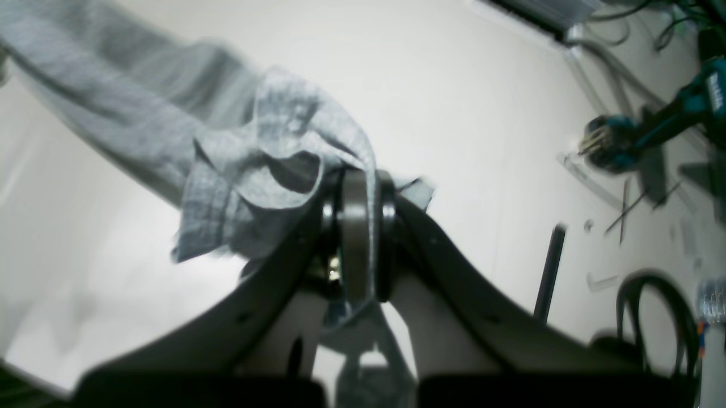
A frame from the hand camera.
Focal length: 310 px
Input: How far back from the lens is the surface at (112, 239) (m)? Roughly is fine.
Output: Approximately 0.30m
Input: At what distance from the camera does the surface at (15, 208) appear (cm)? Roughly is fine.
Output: Approximately 29cm
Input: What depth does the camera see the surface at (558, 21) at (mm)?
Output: Approximately 544mm
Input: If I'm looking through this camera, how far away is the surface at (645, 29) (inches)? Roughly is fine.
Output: Approximately 24in
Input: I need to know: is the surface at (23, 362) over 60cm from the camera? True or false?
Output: False
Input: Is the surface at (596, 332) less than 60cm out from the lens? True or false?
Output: True
